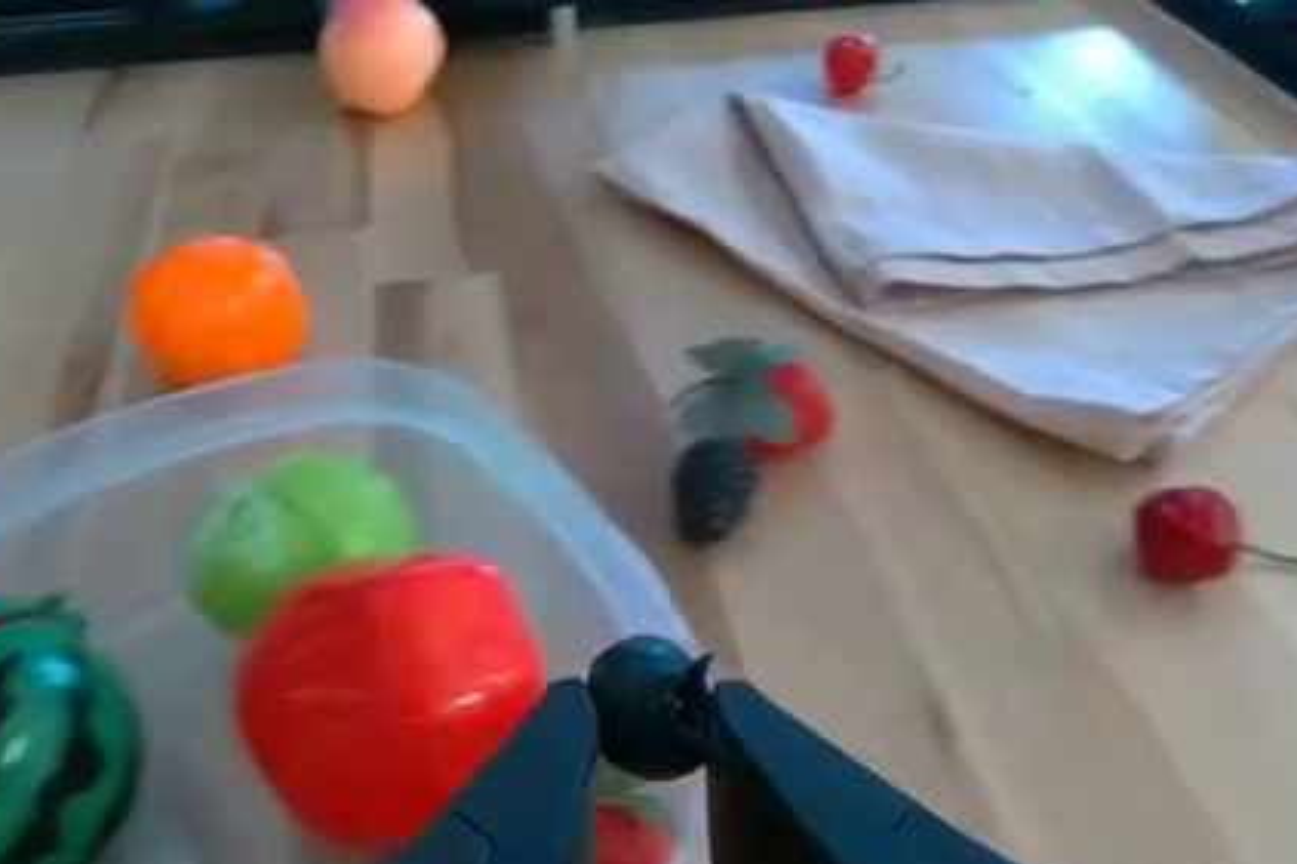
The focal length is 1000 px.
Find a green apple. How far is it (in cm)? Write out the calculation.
Position in the image: (311, 518)
Opposite edges: (193, 579), (394, 480)
Apparent size = √((394 − 193)² + (579 − 480)²) = 224 px
Physical size ≈ 4.8 cm
Depth = focal length × physical size ÷ apparent size = 1000 × 4.8 ÷ 224 = 21.4 cm
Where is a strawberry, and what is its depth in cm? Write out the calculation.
Position in the image: (763, 404)
Opposite edges: (746, 443), (773, 342)
Apparent size = √((773 − 746)² + (443 − 342)²) = 105 px
Physical size ≈ 2.9 cm
Depth = focal length × physical size ÷ apparent size = 1000 × 2.9 ÷ 105 = 27.6 cm
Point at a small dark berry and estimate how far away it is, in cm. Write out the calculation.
Position in the image: (646, 677)
Opposite edges: (650, 638), (650, 779)
Apparent size = 779 − 638 = 141 px
Physical size ≈ 1.5 cm
Depth = focal length × physical size ÷ apparent size = 1000 × 1.5 ÷ 141 = 10.6 cm
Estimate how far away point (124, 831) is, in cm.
20.5
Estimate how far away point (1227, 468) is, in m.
0.277
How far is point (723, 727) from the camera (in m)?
0.094
